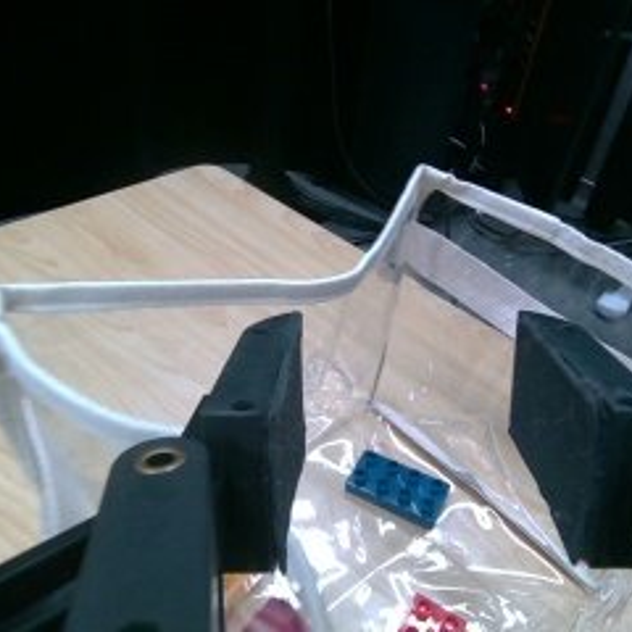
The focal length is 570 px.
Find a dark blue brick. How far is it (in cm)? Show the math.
Pixel: (388, 483)
Endpoints: (357, 469), (441, 507)
Size in the image = sqrt((441 - 357)^2 + (507 - 469)^2) = 92 px
Real size: about 5.9 cm
Distance = focal length * real size / size in the image = 570 * 5.9 / 92 = 36.6 cm
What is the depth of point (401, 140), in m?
1.635
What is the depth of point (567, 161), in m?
1.620
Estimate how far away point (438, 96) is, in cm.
152.0
